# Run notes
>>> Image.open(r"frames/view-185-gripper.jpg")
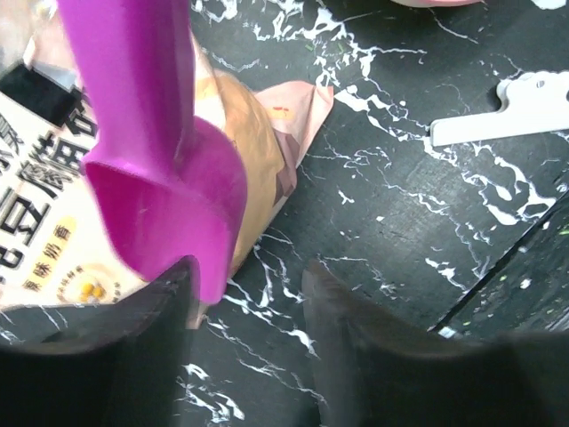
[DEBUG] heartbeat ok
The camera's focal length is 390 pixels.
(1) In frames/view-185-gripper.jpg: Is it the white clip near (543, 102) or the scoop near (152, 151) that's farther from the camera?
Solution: the white clip
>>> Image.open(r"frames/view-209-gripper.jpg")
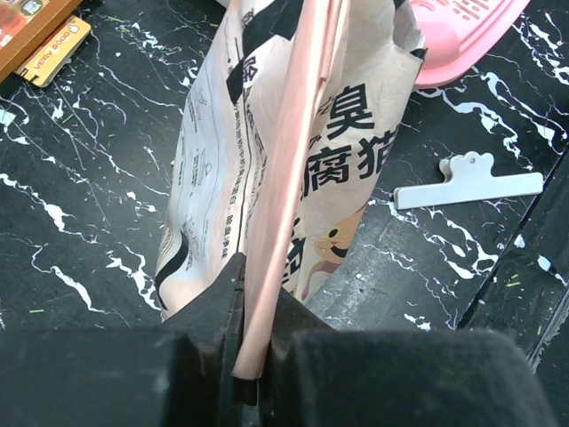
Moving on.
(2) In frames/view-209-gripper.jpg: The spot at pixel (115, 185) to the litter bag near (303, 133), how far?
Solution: 0.296m
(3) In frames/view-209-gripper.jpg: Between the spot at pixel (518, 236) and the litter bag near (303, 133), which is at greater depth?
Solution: the spot at pixel (518, 236)
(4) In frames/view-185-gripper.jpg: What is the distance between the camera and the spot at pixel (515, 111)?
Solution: 0.311m
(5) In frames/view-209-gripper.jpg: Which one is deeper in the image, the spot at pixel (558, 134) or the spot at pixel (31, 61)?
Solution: the spot at pixel (558, 134)
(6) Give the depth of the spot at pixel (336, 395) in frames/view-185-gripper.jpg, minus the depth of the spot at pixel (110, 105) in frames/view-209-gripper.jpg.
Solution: -0.251m
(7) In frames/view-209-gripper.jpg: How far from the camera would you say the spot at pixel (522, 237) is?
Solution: 0.386m
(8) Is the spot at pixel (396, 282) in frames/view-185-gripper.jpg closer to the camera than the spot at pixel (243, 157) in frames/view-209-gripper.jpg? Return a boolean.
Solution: false
